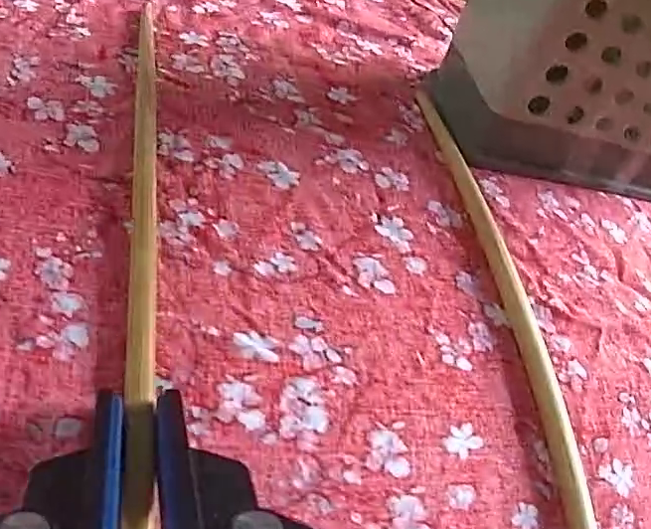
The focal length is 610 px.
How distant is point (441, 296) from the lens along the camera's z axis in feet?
0.58

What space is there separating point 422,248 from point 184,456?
11.4 cm

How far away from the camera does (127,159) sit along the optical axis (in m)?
0.17

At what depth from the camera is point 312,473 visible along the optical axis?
131mm

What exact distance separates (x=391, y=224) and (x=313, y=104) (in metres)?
0.06

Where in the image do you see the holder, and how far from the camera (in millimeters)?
(623,52), 191 millimeters

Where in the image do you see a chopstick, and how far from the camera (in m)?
(140, 229), 0.151 m

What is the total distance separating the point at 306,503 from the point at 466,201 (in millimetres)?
119

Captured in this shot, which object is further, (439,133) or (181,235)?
(439,133)

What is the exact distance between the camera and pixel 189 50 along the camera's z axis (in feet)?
0.70

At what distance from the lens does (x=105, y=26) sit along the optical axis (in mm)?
210

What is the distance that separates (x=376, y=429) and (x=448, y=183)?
0.327ft

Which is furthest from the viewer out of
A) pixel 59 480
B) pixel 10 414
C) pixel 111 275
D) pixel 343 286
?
pixel 343 286

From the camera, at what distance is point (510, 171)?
228mm

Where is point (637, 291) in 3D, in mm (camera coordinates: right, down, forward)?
(122, 10, 213)

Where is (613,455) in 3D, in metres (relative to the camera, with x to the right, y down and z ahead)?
(0.090, 0.054, 0.163)

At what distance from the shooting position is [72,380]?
12.4cm

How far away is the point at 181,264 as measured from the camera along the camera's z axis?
0.503ft

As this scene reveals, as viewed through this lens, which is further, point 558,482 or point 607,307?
point 607,307
